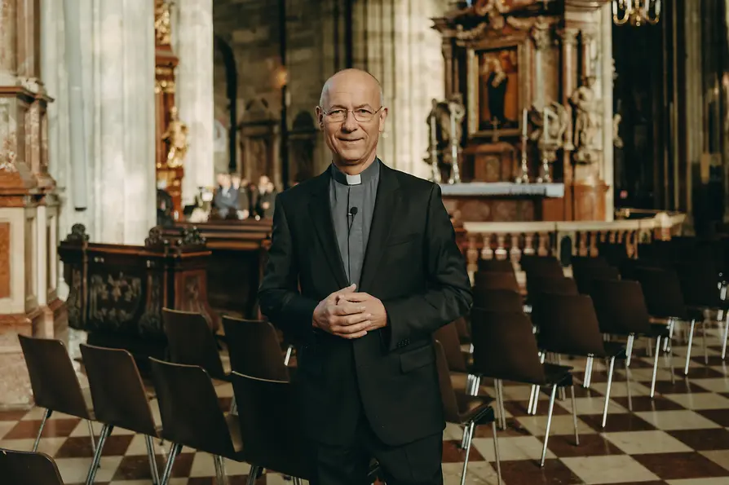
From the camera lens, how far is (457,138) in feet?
59.1

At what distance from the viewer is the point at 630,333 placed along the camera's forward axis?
690 cm

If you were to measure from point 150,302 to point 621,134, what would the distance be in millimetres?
22357

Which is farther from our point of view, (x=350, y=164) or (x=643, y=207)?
(x=643, y=207)

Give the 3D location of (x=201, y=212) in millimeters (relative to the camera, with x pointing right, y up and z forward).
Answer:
(-3009, 555, 16328)

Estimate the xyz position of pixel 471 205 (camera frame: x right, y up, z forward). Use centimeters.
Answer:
(205, 72, 1698)

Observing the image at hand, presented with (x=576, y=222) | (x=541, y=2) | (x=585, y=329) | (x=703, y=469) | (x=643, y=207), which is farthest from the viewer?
(x=643, y=207)

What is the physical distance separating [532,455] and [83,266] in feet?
14.9

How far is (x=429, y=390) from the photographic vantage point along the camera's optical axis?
2.62 m

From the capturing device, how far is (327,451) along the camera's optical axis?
2568mm

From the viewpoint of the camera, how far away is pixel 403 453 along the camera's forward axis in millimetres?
2555

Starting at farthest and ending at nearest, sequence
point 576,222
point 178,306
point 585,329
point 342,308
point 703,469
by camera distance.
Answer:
point 576,222 → point 178,306 → point 585,329 → point 703,469 → point 342,308

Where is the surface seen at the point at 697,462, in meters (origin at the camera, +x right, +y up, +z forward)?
(1.95, -1.29, 5.19)

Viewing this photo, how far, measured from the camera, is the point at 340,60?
23.3m

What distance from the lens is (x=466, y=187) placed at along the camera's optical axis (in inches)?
655

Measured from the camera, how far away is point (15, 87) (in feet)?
21.7

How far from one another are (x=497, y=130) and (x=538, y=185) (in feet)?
6.78

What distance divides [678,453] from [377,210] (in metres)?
3.60

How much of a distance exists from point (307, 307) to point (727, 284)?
28.1ft

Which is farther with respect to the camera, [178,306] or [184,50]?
[184,50]

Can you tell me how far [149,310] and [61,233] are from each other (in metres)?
1.87

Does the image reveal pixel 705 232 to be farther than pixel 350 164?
Yes

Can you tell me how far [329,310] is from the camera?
2445 mm
